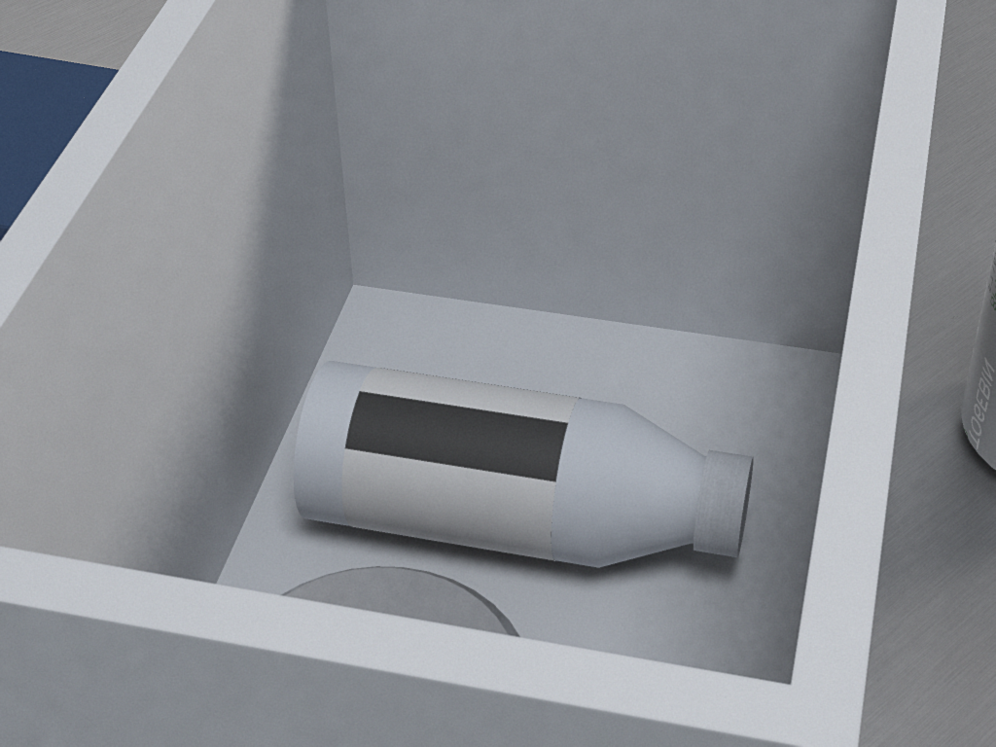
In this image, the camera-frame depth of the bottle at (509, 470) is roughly 21.0 inches.
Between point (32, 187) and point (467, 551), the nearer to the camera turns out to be point (467, 551).
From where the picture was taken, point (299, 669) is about 13.0 inches away.
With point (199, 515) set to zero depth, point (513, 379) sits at 3.4 inches.
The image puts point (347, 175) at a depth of 24.8 inches.
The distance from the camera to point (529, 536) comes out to 21.2 inches.
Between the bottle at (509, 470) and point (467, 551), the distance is 1.8 inches.
